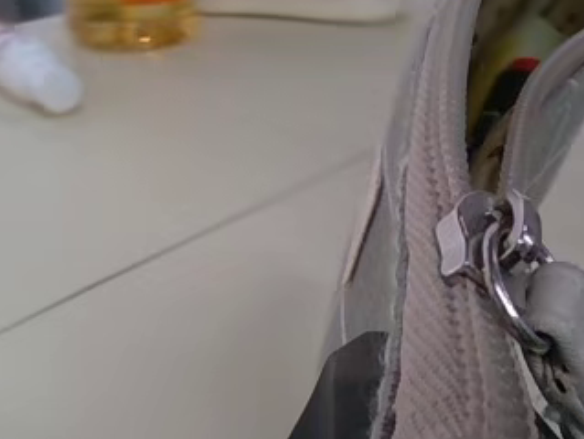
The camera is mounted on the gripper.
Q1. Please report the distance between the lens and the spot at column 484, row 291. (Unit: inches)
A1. 2.6

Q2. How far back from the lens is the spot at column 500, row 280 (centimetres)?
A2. 6.5

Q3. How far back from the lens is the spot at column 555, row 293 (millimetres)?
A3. 64

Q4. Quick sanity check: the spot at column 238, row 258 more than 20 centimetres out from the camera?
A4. Yes

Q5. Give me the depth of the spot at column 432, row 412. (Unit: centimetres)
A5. 6.0

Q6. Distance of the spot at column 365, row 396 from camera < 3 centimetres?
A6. No

